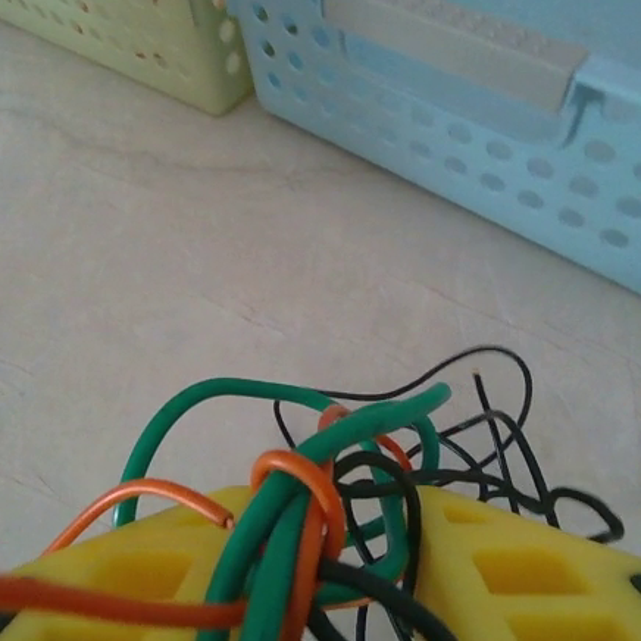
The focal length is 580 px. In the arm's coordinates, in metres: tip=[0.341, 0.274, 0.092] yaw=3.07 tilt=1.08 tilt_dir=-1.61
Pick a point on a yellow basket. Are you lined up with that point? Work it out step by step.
Yellow basket: at (138, 9)
Going straight down, the gripper lands at: (331, 516)
Offset right in the image: about -0.078 m
Offset up in the image: about 0.207 m
Image right, in the arm's axes = (cos(yaw), sin(yaw)) = (cos(3.07), sin(3.07)) = (-0.997, 0.072)
Image up, in the arm's axes = (-sin(yaw), cos(yaw)) = (-0.072, -0.997)
Move = offset right * image right + offset up * image up = -0.078 * (-0.997, 0.072) + 0.207 * (-0.072, -0.997) = (0.063, -0.212) m
Target = tip + move = (0.341, 0.274) + (0.063, -0.212) = (0.404, 0.062) m
Length of the move = sqrt(0.063^2 + (-0.212)^2) = 0.221 m
Lined up (within 0.02 m)? 0.221 >= 0.02, so no
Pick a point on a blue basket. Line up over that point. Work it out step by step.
Blue basket: at (599, 97)
Going straight down, the gripper lands at: (331, 516)
Offset right in the image: about 0.070 m
Offset up in the image: about 0.102 m
Image right, in the arm's axes = (cos(yaw), sin(yaw)) = (cos(3.07), sin(3.07)) = (-0.997, 0.072)
Image up, in the arm's axes = (-sin(yaw), cos(yaw)) = (-0.072, -0.997)
Move = offset right * image right + offset up * image up = 0.070 * (-0.997, 0.072) + 0.102 * (-0.072, -0.997) = (-0.077, -0.097) m
Target = tip + move = (0.341, 0.274) + (-0.077, -0.097) = (0.264, 0.177) m
Length of the move = sqrt((-0.077)^2 + (-0.097)^2) = 0.124 m
Lined up before the move (within 0.02 m)? 0.124 >= 0.02, so no
